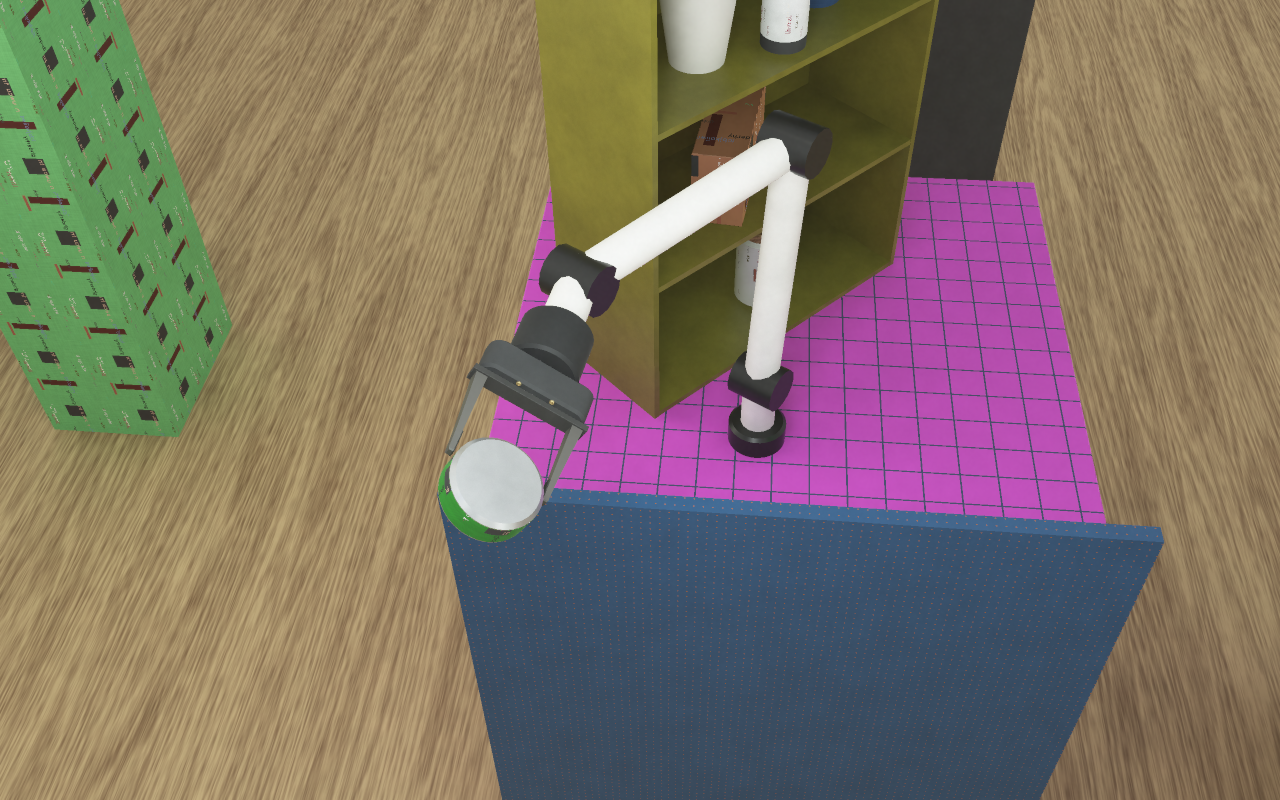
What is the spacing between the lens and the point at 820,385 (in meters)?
1.590

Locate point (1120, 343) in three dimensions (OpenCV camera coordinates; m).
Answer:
(1.137, -0.134, 2.884)

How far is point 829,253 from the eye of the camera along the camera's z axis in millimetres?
1763

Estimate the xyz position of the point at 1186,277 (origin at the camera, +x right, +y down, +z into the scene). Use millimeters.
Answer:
(1365, -306, 3044)

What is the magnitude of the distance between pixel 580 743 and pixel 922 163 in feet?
4.017

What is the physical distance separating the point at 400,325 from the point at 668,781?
154.7 cm

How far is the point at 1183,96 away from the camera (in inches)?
141.97

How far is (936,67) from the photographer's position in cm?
210.2

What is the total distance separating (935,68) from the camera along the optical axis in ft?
6.903

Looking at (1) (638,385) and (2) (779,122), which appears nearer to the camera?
(2) (779,122)

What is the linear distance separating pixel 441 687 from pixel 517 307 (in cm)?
106.0

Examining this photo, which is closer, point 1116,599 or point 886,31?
point 1116,599

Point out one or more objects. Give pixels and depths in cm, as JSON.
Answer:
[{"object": "can", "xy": [490, 490], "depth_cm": 100.6}]

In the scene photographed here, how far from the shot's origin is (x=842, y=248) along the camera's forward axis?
177.0cm

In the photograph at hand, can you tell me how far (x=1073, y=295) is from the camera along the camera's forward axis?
3004 millimetres

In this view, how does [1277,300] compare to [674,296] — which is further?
[1277,300]

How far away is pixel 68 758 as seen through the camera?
86.06 inches

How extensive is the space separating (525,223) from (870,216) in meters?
1.643
